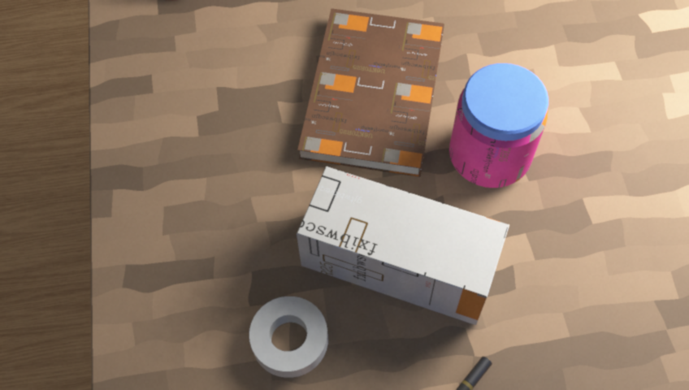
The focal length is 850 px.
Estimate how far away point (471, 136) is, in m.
0.727
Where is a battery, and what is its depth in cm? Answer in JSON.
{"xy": [475, 374], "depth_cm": 70.0}
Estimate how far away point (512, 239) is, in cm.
76.7
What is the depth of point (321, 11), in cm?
89.0
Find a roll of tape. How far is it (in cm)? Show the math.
Location: (282, 315)
Edges: (288, 296), (288, 377)
Size in pixels = 377 - 296 = 81 px
True size ≈ 6.8 cm
Depth = focal length * true size / size in pixels = 850 * 6.8 / 81 = 71.4 cm
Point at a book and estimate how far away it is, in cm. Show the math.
Location: (373, 93)
Edges: (314, 82), (432, 100)
Size in pixels = sqrt((432 - 314)^2 + (100 - 82)^2) = 119 px
True size ≈ 11.6 cm
Depth = focal length * true size / size in pixels = 850 * 11.6 / 119 = 82.9 cm
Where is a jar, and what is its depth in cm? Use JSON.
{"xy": [498, 124], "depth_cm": 70.8}
